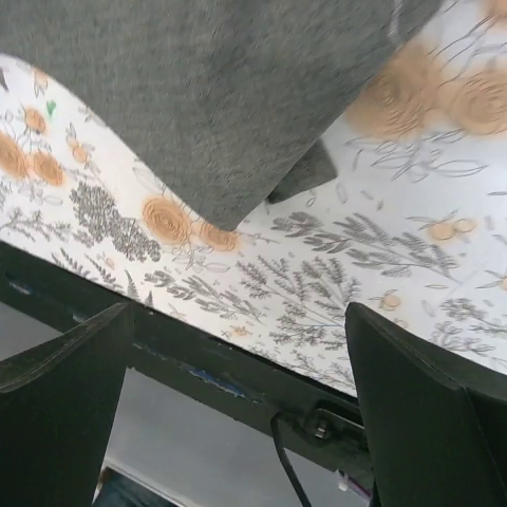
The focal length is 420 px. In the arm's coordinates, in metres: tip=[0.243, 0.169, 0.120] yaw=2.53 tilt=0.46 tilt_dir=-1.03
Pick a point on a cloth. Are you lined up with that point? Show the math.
Cloth: at (222, 90)
Where the gripper would land: (323, 177)
Gap right in the picture ≈ -0.046 m
Gap up in the picture ≈ 0.047 m
Picture right, in the arm's axes = (cos(yaw), sin(yaw)) = (cos(2.53), sin(2.53)) = (-0.819, 0.574)
Picture up, in the arm's axes = (-sin(yaw), cos(yaw)) = (-0.574, -0.819)
Move = gap right × picture right + gap up × picture up = -0.046 × (-0.819, 0.574) + 0.047 × (-0.574, -0.819) = (0.011, -0.065) m
Target = tip + move = (0.243, 0.169) + (0.011, -0.065) = (0.254, 0.104) m
Distance to move = √(0.011² + (-0.065)²) = 0.066 m
Lined up (within 0.02 m)? 0.066 ≥ 0.02, so no
